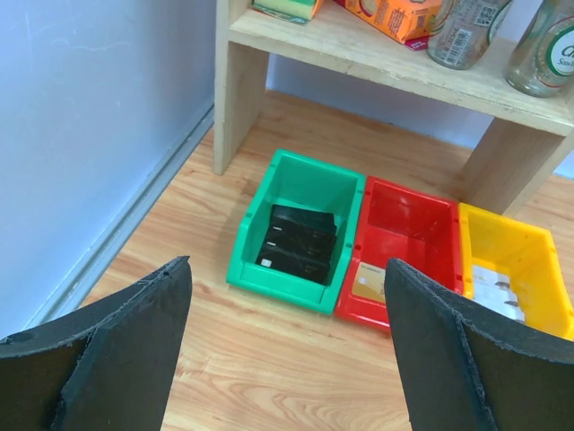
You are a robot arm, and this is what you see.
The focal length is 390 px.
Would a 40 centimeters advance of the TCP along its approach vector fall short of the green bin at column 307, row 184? no
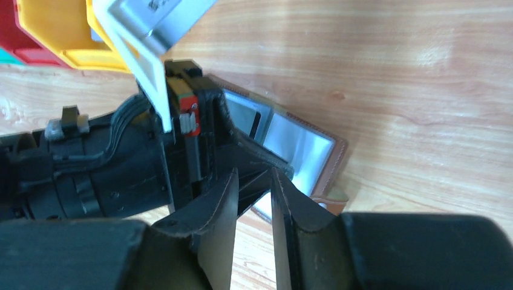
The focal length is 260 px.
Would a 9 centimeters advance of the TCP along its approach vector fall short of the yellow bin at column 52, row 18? yes
